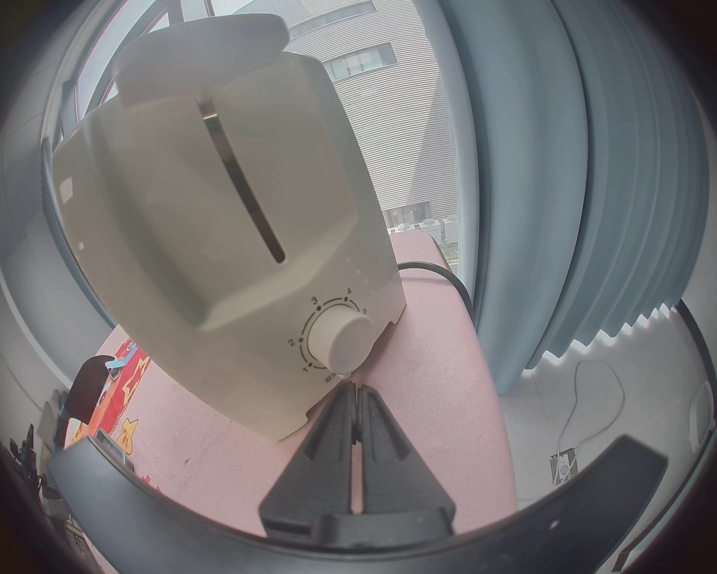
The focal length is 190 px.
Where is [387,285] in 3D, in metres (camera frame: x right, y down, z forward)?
(0.017, -0.001, 0.116)

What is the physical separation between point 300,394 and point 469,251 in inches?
16.29

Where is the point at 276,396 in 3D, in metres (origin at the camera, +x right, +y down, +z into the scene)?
(-0.036, 0.048, 0.074)

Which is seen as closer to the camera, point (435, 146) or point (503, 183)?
point (503, 183)

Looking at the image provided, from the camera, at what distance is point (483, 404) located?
0.07m

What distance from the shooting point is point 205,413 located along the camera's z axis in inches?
4.29

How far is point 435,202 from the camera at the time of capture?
502 mm

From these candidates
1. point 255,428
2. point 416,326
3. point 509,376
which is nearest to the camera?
point 255,428

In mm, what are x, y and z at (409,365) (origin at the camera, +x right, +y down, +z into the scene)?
(29, 46, 105)

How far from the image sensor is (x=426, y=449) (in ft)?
0.22

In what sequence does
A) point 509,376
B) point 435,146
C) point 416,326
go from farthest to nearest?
point 509,376 > point 435,146 > point 416,326

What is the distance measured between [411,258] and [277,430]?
183mm

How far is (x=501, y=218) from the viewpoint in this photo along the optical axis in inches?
11.94

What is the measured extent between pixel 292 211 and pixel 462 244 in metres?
0.41

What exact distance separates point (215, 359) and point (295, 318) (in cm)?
3.2

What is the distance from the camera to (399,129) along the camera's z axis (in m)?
0.39

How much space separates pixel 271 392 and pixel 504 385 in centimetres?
84.6

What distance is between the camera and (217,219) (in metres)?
0.05

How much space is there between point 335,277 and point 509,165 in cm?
35.3

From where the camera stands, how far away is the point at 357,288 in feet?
0.31

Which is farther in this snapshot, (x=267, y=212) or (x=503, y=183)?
(x=503, y=183)

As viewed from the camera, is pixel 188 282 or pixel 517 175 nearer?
pixel 188 282

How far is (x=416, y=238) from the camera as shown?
0.23 m
